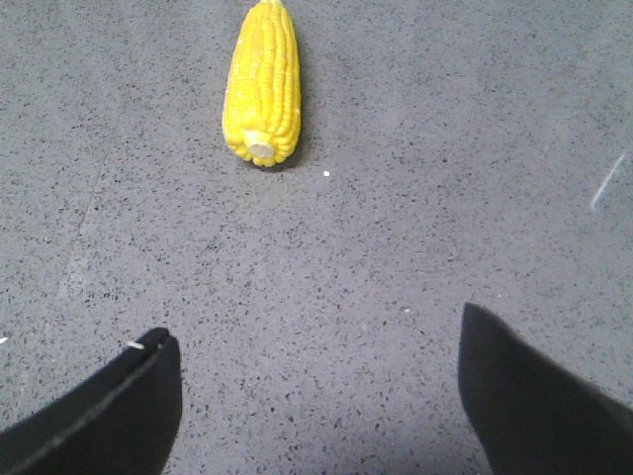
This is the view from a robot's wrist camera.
> Give the two-axis move, ignoring depth, that centers the gripper on the corn.
1.5in to the left; 1.4in up
> how far forward along the gripper's axis is the corn relative to the finger tips
approximately 8.7in
